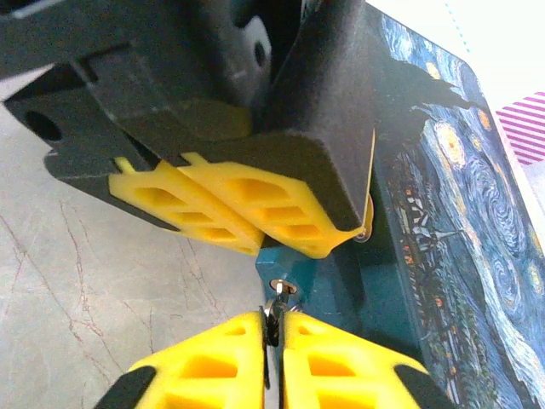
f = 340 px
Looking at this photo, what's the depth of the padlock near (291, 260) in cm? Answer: 9.5 centimetres
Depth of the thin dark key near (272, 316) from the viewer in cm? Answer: 9.4 centimetres
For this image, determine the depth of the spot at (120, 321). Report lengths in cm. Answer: 12.0 centimetres
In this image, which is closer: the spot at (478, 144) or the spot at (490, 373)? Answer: the spot at (490, 373)
